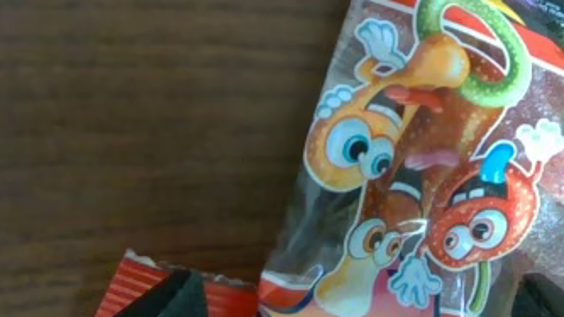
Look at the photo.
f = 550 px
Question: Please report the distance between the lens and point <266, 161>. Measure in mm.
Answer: 121 millimetres

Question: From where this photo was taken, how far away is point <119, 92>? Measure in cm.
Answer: 11.2 centimetres

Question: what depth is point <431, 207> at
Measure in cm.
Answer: 10.5 centimetres

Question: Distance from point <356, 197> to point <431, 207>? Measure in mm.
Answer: 16 millimetres

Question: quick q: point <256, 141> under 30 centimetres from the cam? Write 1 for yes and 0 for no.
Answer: 1

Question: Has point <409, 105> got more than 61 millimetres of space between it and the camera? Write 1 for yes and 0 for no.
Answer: 1

